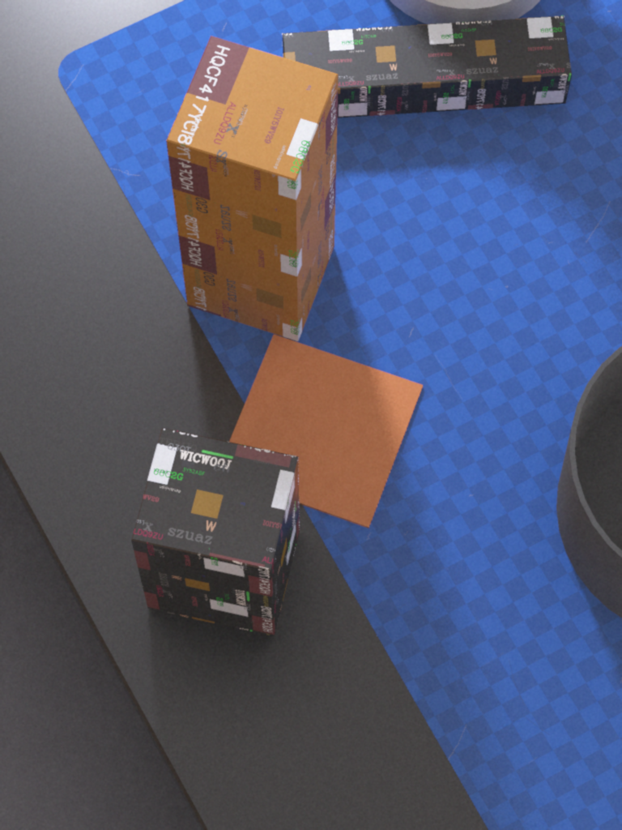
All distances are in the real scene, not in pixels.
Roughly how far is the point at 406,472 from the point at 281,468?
15.6 cm

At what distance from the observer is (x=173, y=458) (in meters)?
1.177

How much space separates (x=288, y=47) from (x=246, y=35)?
2.27 inches

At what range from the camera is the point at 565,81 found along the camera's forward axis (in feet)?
4.527

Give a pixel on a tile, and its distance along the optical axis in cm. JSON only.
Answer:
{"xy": [329, 425], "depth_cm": 132.1}

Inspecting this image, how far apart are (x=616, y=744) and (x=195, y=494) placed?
0.964 ft

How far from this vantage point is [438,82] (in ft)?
4.495

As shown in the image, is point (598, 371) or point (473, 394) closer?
point (598, 371)

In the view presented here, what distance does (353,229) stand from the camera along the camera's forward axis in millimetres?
1373

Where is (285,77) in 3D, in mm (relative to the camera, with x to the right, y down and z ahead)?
(-14, -184, 1169)

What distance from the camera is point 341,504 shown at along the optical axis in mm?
1301

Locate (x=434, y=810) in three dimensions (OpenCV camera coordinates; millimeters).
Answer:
(71, 227, 1236)

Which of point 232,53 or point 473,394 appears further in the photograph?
point 473,394

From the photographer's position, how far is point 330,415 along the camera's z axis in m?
1.323

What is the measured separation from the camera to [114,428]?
4.342ft

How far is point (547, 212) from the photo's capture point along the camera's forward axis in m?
1.378

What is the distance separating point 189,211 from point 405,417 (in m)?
0.199
